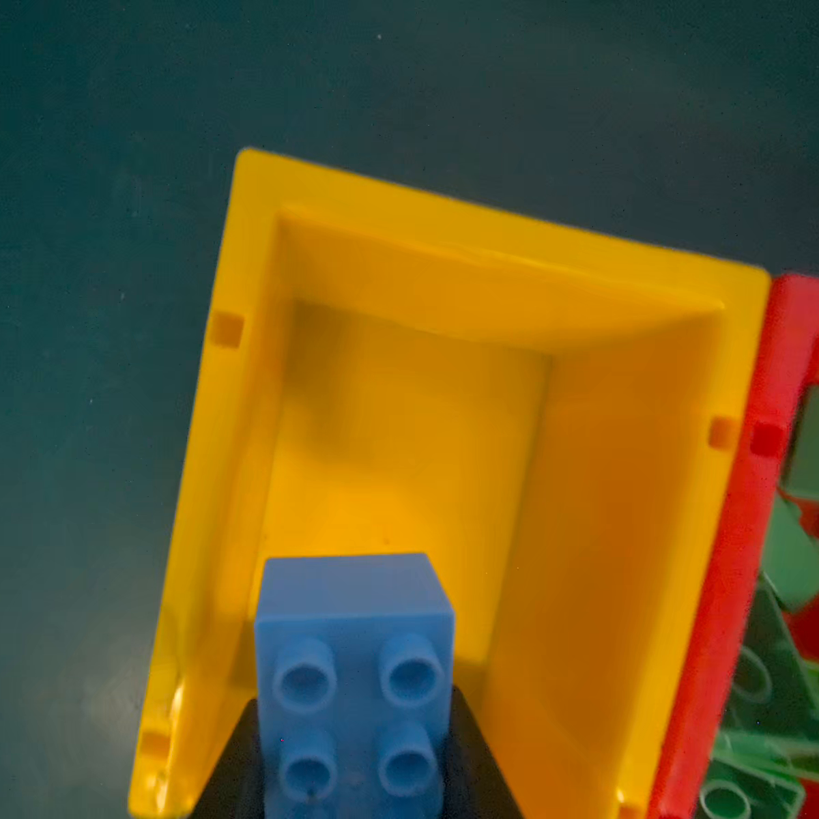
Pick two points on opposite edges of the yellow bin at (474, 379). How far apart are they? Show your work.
True size: about 12.2 cm
Edges: (182, 480), (702, 576)
Size in pixels = sqrt((702 - 182)^2 + (576 - 480)^2) = 529 px
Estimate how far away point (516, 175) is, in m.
0.179
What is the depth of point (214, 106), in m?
0.173
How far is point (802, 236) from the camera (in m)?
0.185
